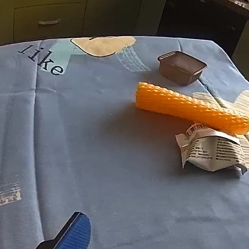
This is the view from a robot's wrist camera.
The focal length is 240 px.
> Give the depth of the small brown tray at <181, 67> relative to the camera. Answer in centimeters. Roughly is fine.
40
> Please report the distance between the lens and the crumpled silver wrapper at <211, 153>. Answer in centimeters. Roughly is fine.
24
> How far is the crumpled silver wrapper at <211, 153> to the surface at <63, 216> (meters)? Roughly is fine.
0.16
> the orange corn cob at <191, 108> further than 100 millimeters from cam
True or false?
True.
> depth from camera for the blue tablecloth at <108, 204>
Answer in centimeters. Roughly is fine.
21
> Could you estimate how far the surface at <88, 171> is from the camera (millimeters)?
230
